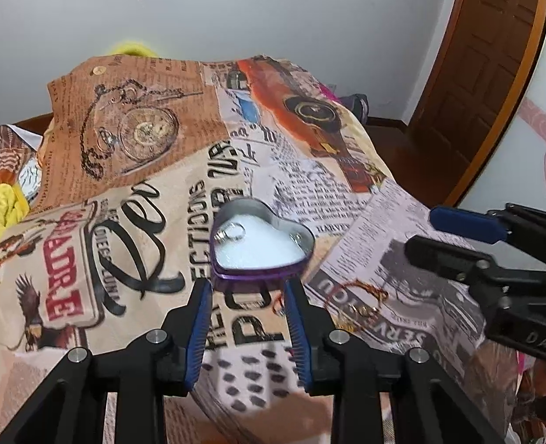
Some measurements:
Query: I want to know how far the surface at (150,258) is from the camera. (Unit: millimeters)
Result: 256 mm
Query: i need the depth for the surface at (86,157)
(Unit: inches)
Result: 16.5 in
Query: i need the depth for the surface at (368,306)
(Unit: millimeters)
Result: 243 mm
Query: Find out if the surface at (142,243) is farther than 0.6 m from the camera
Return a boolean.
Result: false
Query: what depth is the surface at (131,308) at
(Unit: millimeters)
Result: 215 mm
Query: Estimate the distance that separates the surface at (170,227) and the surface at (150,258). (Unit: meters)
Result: 0.045 m
